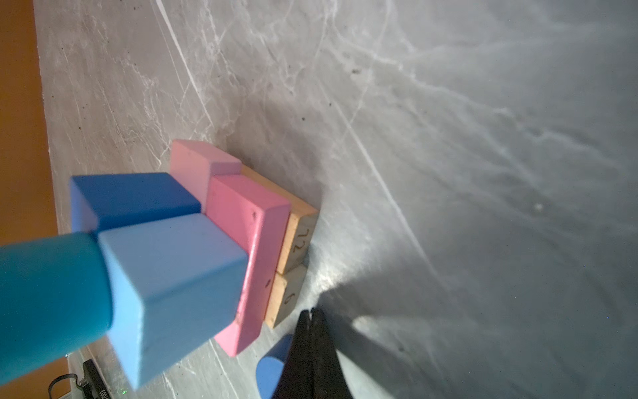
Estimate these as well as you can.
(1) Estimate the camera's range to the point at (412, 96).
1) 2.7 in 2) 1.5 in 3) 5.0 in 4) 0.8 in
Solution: 1)
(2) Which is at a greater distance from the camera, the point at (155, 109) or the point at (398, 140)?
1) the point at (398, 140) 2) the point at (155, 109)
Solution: 2)
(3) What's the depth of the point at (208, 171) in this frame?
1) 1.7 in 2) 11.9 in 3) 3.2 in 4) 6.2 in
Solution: 3)
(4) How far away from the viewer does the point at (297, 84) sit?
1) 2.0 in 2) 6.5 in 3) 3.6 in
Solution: 3)
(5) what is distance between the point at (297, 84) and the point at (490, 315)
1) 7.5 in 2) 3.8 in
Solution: 2)
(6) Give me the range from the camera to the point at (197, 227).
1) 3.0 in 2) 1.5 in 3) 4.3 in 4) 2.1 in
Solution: 1)
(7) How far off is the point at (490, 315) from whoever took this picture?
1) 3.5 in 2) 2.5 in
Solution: 2)
